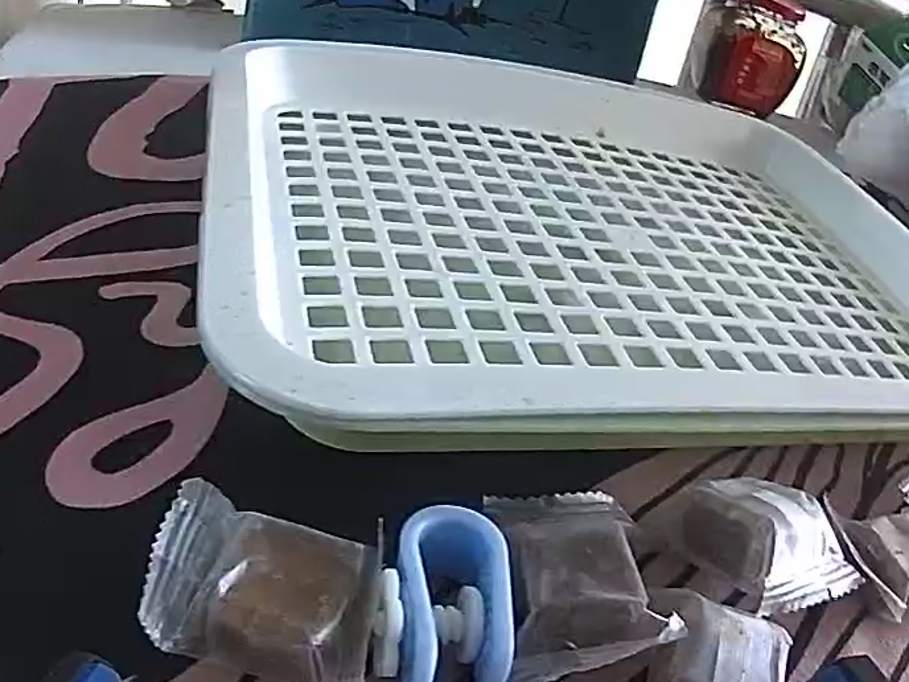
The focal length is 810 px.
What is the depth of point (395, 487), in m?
0.199
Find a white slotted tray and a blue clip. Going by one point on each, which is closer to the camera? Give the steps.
White slotted tray: at (445, 251), depth ≈ 26.8 cm
Blue clip: at (445, 543), depth ≈ 16.7 cm
Comparison: 16.7 < 26.8
Answer: blue clip
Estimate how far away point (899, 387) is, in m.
0.220
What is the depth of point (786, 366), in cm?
26.4
